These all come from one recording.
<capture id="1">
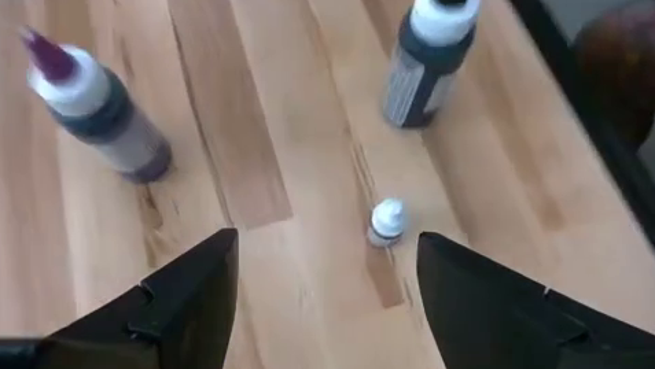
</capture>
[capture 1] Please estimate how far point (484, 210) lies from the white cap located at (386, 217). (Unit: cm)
7.7

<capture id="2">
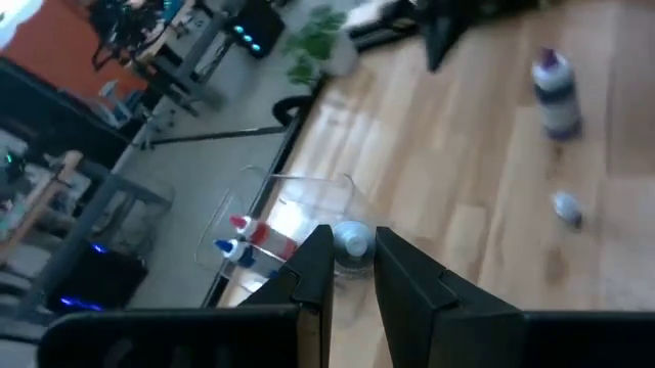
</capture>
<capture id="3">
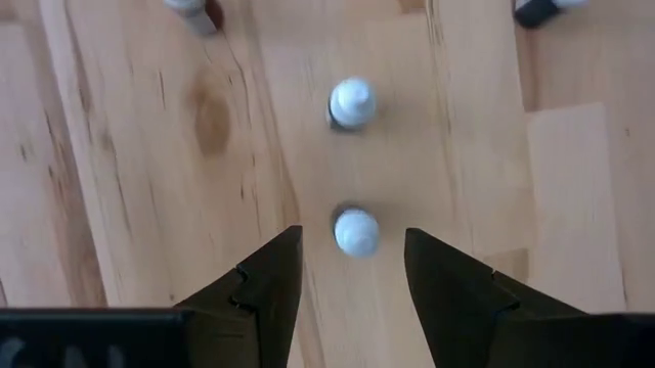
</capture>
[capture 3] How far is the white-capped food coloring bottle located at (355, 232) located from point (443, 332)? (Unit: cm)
5.1

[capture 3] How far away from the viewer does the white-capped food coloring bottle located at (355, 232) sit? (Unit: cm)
12.4

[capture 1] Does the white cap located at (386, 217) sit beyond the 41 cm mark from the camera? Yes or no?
no

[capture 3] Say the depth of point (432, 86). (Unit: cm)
16.9

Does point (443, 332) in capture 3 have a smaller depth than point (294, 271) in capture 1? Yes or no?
yes

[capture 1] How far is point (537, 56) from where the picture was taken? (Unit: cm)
29.5

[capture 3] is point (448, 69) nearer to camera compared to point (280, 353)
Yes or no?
no

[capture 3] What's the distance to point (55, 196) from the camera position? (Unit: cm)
15.7

